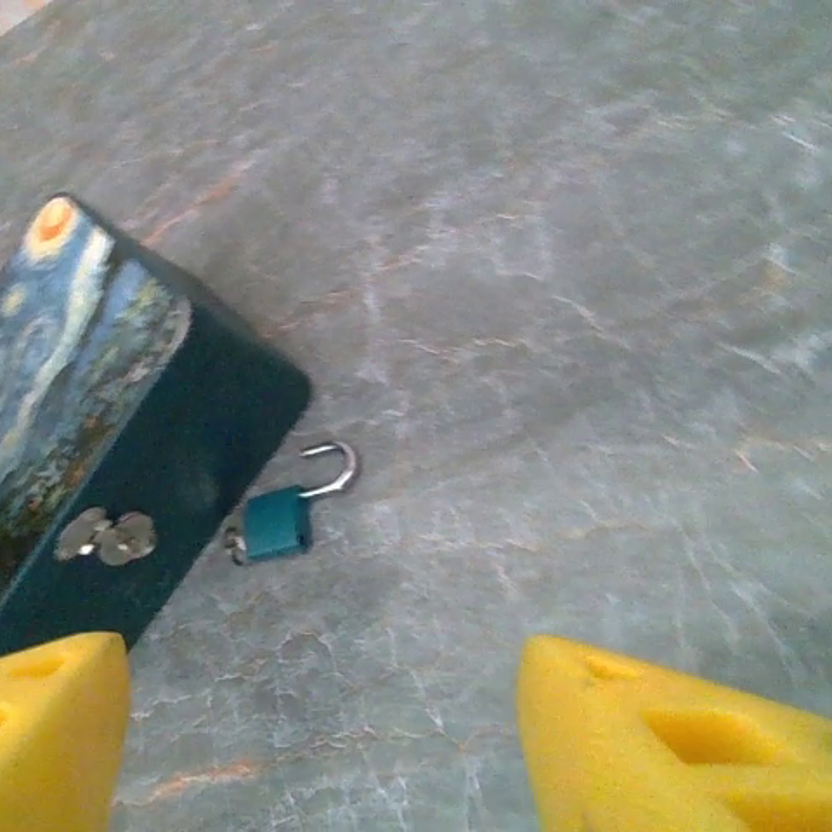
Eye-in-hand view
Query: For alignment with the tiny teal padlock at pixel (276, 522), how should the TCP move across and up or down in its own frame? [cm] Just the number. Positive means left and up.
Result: [1.8, -7.6]
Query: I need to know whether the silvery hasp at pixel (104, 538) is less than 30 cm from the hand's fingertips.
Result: Yes.
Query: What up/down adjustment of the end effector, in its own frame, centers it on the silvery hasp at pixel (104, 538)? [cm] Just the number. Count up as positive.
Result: -7.1
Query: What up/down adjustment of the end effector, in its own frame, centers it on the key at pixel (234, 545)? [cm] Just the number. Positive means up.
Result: -9.4
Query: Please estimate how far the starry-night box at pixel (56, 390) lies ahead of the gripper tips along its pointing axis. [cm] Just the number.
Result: 15.4
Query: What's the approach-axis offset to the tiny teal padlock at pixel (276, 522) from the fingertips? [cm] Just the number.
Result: 14.1
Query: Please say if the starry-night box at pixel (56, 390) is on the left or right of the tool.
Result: left
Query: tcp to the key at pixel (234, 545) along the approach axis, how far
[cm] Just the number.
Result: 15.1
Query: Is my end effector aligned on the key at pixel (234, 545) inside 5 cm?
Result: No.
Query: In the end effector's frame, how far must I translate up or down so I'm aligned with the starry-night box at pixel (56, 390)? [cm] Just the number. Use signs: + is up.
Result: -2.8
